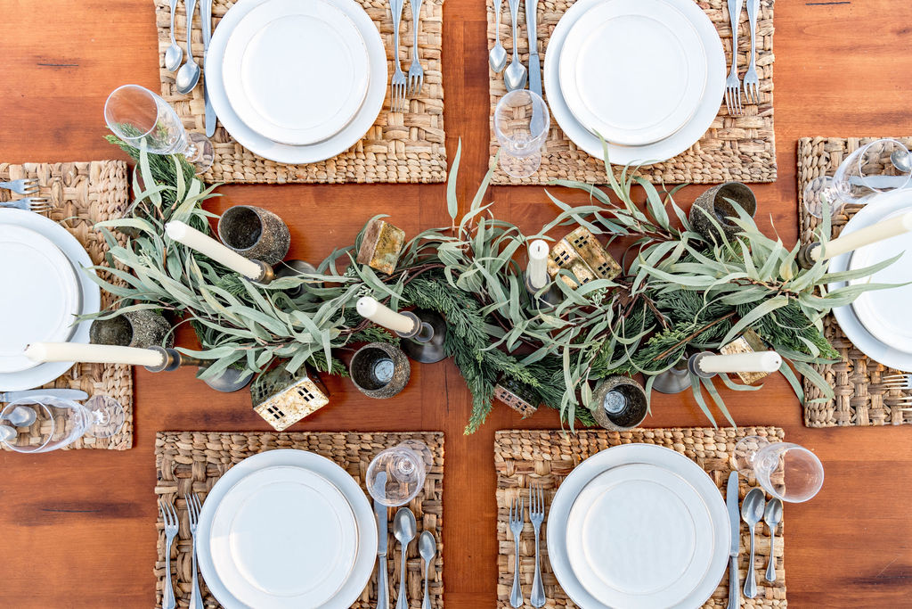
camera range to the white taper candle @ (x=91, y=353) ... 80 cm
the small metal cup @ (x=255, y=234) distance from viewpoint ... 100 cm
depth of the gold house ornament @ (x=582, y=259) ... 99 cm
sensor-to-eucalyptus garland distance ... 96 cm
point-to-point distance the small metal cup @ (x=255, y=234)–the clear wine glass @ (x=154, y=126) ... 21 cm
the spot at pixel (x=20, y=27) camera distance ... 111 cm
